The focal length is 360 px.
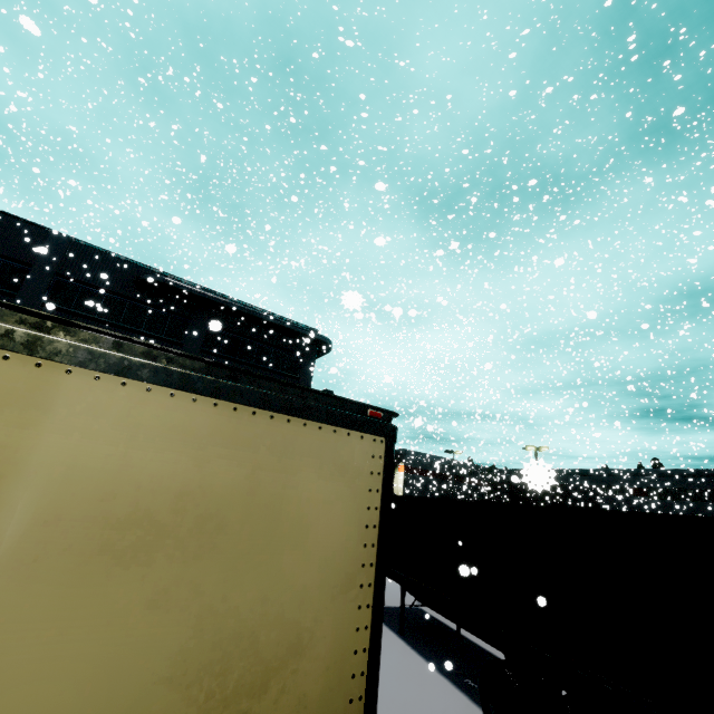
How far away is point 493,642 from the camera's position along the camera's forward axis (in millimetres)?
7242

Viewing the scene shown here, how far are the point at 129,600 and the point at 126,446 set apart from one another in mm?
720

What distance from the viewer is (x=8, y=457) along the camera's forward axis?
5.21ft

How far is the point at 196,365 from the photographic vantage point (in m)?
2.17

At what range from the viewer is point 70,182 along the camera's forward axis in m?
10.9

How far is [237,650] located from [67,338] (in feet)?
6.12

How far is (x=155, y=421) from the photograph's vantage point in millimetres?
1943

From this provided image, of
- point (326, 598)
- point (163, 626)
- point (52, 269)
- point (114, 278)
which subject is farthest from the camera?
point (114, 278)

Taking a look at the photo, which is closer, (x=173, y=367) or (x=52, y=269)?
(x=173, y=367)

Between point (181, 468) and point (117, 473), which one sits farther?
point (181, 468)

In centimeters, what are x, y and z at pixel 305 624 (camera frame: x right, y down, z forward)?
(-31, 159, 212)

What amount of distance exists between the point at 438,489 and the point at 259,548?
195 feet

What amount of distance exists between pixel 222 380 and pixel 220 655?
1.44 m

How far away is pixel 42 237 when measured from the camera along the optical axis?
19.5 metres

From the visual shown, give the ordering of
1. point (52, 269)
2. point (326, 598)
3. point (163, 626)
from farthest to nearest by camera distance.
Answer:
1. point (52, 269)
2. point (326, 598)
3. point (163, 626)

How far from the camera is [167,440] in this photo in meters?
1.95

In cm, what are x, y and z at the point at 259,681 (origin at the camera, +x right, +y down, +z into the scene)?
(-52, 174, 192)

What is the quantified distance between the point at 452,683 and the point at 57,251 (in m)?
25.3

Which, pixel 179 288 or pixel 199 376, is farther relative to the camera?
pixel 179 288

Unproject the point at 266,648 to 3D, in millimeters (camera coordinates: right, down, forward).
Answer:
(-503, 1613, 1974)

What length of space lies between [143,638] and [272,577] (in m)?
0.65

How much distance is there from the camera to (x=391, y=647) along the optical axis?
8961 millimetres

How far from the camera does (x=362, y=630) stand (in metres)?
2.31
